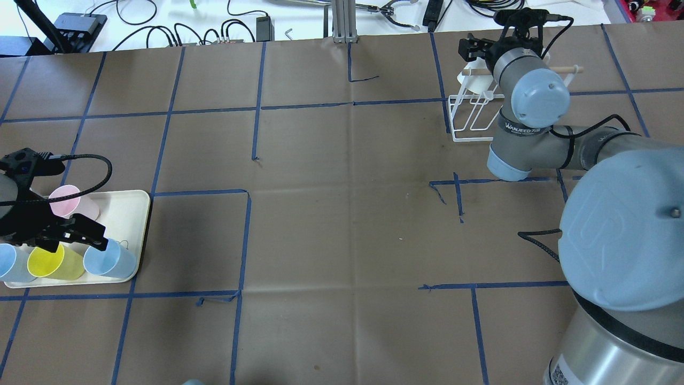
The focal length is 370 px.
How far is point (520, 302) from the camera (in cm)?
75.8
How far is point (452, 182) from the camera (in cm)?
87.5
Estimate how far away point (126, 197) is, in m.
0.90
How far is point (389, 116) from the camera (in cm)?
95.7
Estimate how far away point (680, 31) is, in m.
1.03
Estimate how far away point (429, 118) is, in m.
0.95
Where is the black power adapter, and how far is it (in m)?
(264, 28), 1.206 m
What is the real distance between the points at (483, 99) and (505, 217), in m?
0.27
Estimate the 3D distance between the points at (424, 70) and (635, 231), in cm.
84.8
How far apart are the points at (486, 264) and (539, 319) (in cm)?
14.2
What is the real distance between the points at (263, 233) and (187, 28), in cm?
81.8
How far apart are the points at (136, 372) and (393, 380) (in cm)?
50.7
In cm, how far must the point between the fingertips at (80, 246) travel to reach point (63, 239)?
7.9
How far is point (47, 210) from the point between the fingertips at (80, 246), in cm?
12.6
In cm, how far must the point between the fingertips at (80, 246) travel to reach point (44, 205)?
13.3
